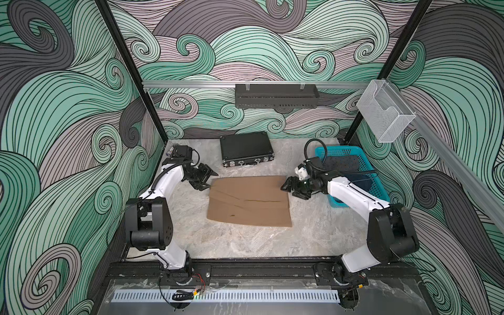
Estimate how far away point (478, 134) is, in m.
0.567
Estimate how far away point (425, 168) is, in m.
0.732
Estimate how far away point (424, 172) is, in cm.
74.3
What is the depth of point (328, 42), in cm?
84.1
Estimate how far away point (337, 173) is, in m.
0.652
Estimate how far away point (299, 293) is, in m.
0.715
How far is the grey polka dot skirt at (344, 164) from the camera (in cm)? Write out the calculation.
Actual size ≈ 14.9 cm
Opposite edges: (330, 164), (359, 164)
Size in the image = 359 − 330 = 29 px
Focal length ≈ 190 px
Depth = focal length × actual size / size in the image = 190 × 14.9 / 29 = 97.6 cm
